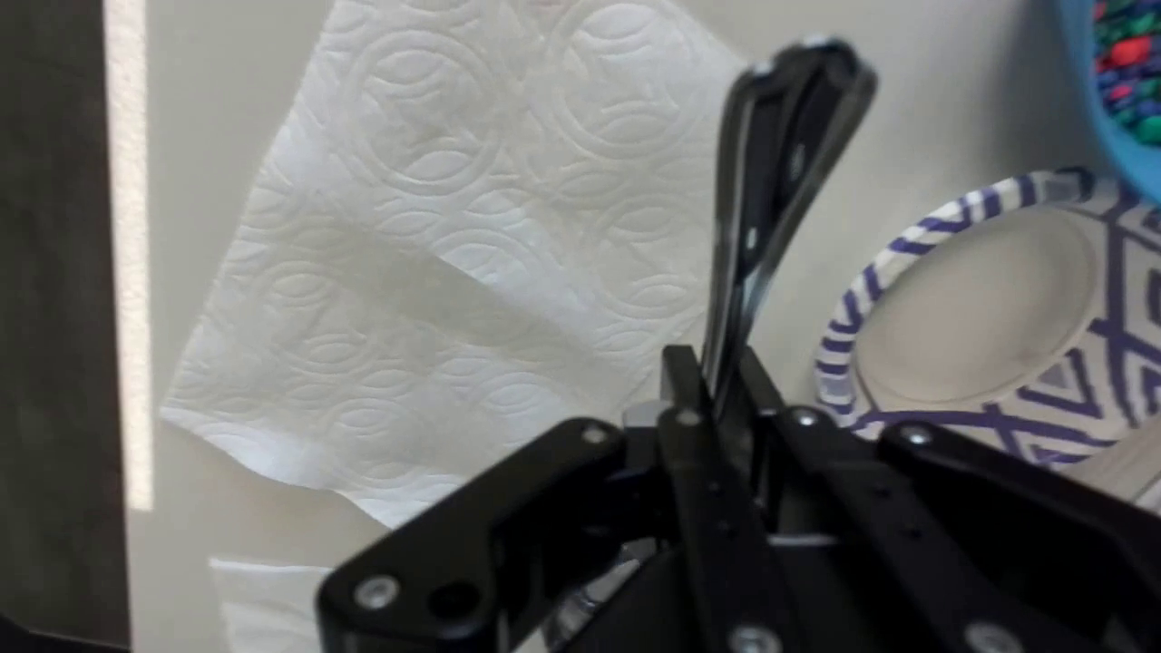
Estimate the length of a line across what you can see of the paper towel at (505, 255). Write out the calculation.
Physical span ≈ 18.2 cm
Endpoints: (268, 157), (688, 331)
Apparent span = √((688 - 268)² + (331 - 157)²) = 455 px
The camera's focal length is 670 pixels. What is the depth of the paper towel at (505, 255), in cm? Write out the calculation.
Distance from the camera = focal length · physical span / apparent span = 670 · 18.2 / 455 = 26.8 cm
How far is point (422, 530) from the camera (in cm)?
9.5
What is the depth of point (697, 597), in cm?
7.5
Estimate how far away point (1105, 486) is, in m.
0.298
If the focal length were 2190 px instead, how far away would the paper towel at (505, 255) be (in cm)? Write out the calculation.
Distance from the camera = focal length · physical span / apparent span = 2190 · 18.2 / 455 = 87.6 cm
